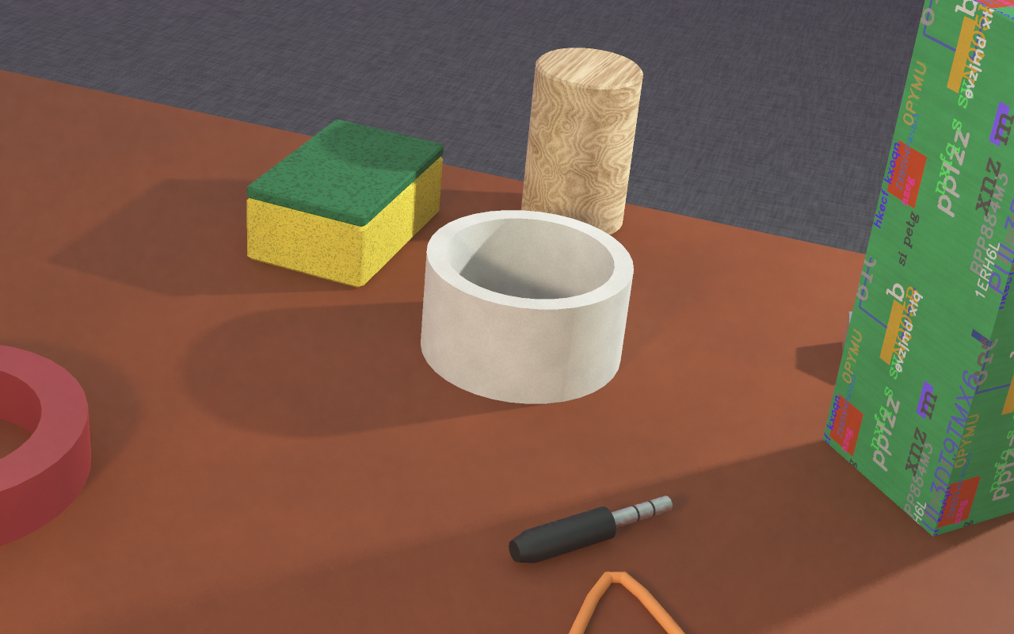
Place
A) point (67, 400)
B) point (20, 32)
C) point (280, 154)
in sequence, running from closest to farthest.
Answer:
point (67, 400), point (280, 154), point (20, 32)

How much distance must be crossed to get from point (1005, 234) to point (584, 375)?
198 mm

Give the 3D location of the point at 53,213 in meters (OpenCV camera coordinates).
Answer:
(-0.233, -0.053, 0.772)

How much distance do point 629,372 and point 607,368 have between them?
2.0 cm

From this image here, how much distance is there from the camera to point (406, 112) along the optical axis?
8.215 feet

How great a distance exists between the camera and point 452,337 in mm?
655

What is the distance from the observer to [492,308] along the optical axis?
2.089ft

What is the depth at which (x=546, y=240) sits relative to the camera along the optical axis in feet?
2.33

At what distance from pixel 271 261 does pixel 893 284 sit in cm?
30.7

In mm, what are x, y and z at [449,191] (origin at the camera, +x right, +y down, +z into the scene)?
(-32, -70, 835)

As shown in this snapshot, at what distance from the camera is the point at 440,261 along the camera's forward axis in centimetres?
66.3

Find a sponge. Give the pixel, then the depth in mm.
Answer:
(344, 202), 722 mm

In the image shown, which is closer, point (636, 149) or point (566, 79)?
point (566, 79)

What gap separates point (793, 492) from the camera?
24.31 inches

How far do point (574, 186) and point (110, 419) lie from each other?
0.28 metres

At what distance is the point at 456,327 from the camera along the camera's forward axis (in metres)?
0.65

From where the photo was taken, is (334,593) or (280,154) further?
(280,154)

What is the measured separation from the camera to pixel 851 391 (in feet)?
2.06

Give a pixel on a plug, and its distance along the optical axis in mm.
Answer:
[580,530], 566 mm
